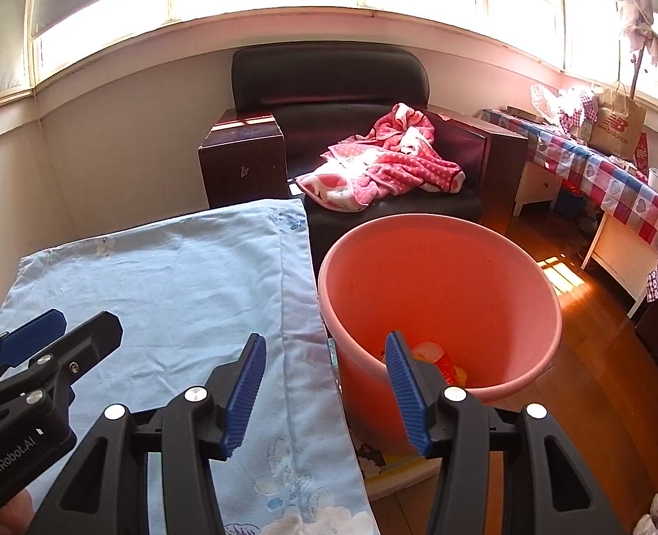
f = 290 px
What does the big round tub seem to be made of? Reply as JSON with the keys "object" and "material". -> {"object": "tub", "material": "plastic"}
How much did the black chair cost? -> The photo can't show that.
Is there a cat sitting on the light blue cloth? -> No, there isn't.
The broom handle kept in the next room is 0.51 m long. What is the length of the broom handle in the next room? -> The broom handle is 0.51 m long.
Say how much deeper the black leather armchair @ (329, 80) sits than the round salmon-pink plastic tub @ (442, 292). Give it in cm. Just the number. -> 60.1
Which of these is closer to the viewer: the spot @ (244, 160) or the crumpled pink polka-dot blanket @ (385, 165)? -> spot @ (244, 160)
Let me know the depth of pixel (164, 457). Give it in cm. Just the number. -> 4.9
